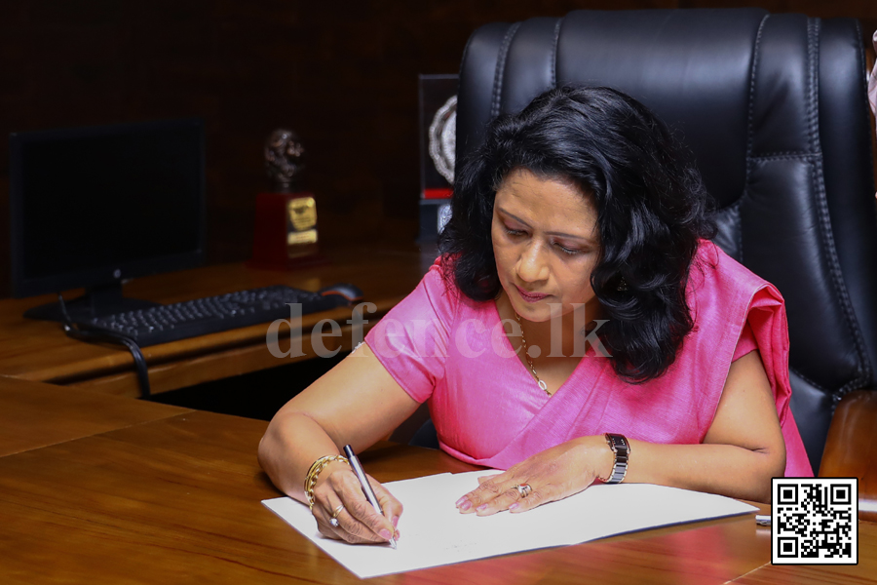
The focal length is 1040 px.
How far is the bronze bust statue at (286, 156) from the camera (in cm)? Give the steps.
Endpoints: (285, 128), (281, 191)
Real size ~ 16.5 cm
Size in the image = sqrt((285 - 281)**2 + (191 - 128)**2) = 63 px
Distance from the camera = focal length * real size / size in the image = 1040 * 16.5 / 63 = 272.4 cm
